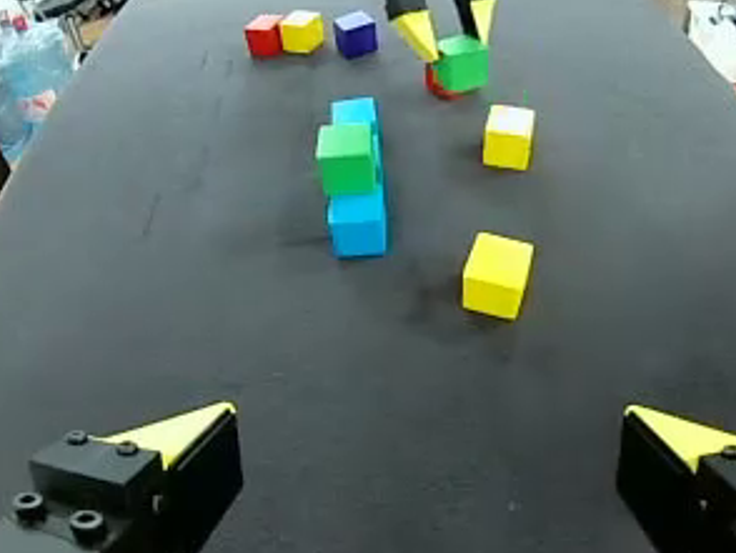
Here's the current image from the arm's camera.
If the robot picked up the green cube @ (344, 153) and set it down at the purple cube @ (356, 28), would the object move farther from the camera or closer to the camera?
Farther.
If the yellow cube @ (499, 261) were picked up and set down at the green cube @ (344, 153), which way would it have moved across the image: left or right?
Left.
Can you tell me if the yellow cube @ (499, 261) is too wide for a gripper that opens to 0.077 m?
Nope.
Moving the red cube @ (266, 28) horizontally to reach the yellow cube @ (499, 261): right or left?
Right.
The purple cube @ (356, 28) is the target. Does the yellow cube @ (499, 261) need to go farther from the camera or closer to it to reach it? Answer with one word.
Farther.
